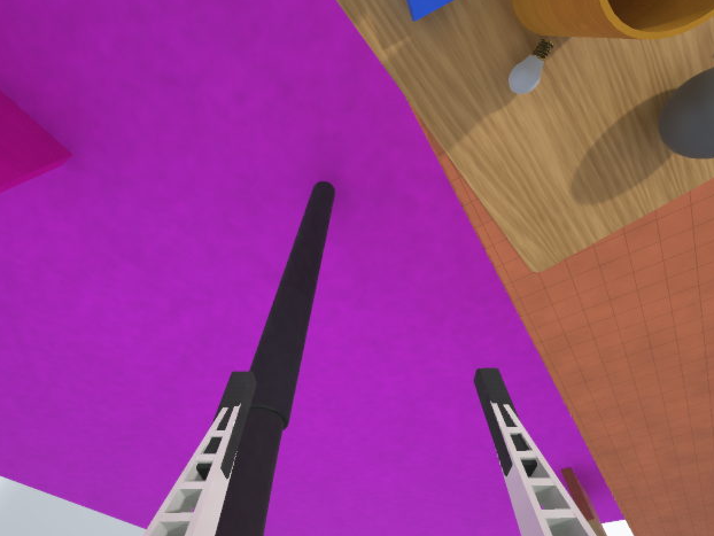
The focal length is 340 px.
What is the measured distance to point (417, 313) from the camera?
1691mm

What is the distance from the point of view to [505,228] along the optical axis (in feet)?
1.165

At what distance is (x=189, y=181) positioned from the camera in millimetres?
1320

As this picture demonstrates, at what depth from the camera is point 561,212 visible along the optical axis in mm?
343

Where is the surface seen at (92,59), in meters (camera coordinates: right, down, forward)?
(-0.849, -0.671, 1.091)

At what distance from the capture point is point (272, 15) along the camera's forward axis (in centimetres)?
101.1

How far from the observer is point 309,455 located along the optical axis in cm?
256.7

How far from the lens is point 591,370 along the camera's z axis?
19.11 inches

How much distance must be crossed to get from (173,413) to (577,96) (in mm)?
2705

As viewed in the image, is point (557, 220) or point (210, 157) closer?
point (557, 220)

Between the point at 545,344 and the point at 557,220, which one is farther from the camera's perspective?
the point at 545,344

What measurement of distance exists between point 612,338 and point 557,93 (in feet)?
1.117

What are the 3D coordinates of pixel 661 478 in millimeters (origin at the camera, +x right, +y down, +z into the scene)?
(622, 428, 673)

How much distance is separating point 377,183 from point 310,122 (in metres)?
0.325

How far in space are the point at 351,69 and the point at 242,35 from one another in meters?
0.346

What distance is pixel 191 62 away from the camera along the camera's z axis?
1087 millimetres

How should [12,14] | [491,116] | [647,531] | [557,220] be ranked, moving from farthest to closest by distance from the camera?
[12,14] > [647,531] > [557,220] > [491,116]
